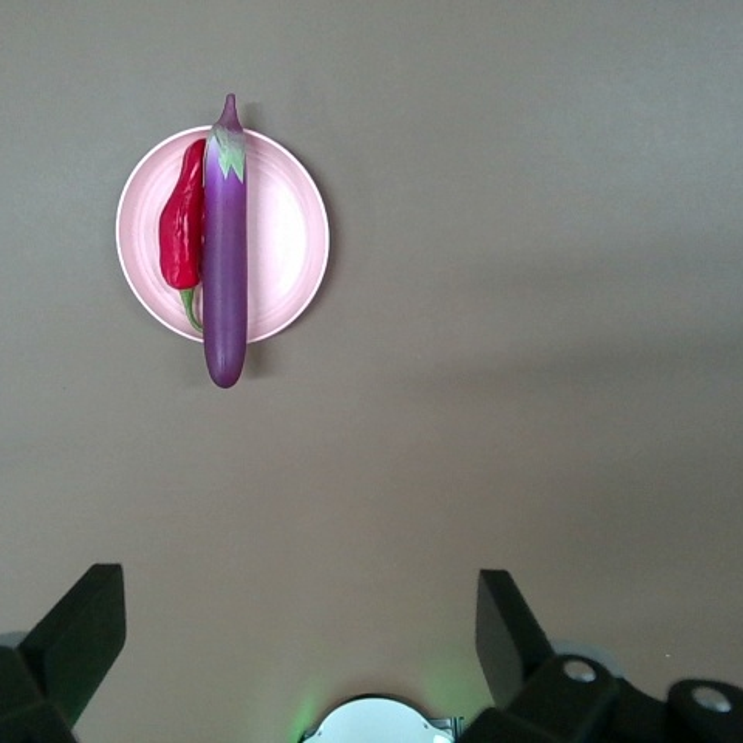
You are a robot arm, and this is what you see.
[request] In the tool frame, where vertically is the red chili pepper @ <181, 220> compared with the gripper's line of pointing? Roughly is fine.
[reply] up by 17 centimetres
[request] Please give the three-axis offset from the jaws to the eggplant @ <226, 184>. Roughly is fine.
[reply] left by 9 centimetres; up by 20 centimetres; forward by 36 centimetres
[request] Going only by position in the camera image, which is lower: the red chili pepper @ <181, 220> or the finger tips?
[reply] the finger tips
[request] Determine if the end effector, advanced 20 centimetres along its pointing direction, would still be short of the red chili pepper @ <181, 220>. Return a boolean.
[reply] true
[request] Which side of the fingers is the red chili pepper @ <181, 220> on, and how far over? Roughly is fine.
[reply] left by 13 centimetres
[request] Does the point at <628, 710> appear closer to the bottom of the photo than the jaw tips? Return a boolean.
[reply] true
